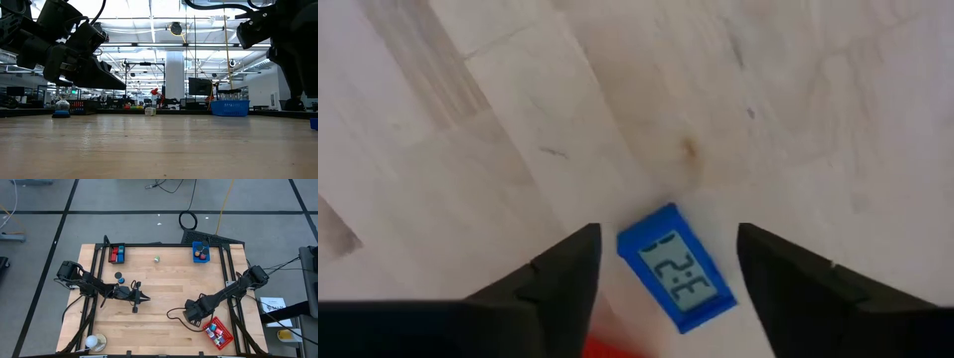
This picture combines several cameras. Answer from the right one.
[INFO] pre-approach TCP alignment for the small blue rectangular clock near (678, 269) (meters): right 0.010, down 0.041
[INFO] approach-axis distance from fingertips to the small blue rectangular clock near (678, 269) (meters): 0.038
